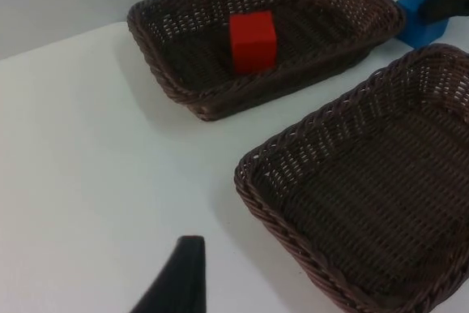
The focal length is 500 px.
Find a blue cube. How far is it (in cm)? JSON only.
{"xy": [416, 25], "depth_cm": 61.0}
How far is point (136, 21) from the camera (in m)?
0.59
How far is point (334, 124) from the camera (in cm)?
50.0
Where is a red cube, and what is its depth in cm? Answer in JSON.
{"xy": [253, 42], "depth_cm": 55.8}
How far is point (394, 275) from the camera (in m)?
0.43
